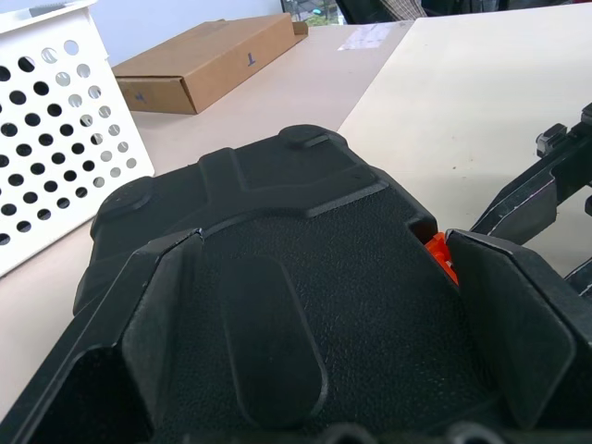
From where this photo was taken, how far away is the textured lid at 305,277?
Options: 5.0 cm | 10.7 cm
10.7 cm
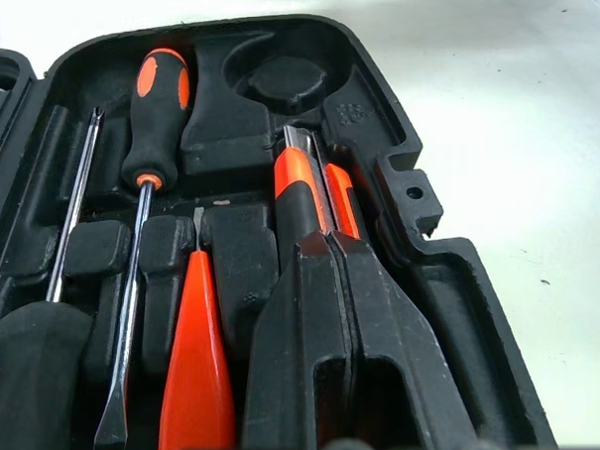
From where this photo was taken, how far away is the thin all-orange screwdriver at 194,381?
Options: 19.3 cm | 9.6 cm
9.6 cm
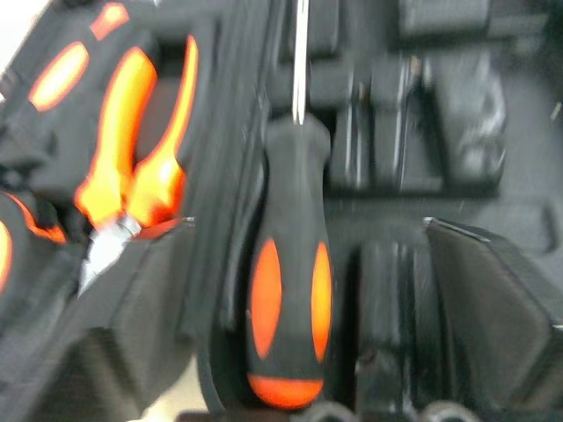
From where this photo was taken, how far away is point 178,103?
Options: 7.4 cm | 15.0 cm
15.0 cm
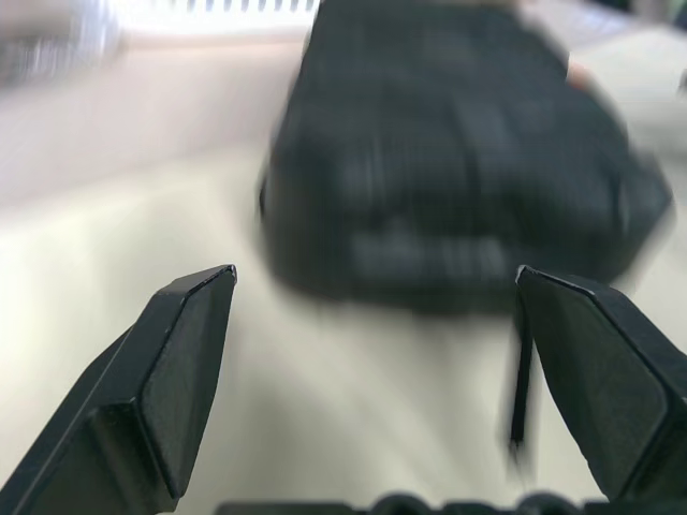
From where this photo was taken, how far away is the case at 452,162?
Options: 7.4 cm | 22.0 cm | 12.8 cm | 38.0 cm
12.8 cm
